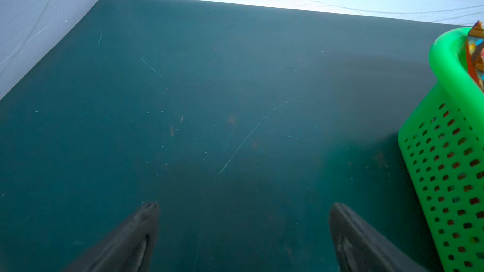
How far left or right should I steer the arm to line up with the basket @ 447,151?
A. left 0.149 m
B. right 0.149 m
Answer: B. right 0.149 m
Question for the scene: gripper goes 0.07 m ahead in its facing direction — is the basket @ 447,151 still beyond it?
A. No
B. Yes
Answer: A. No
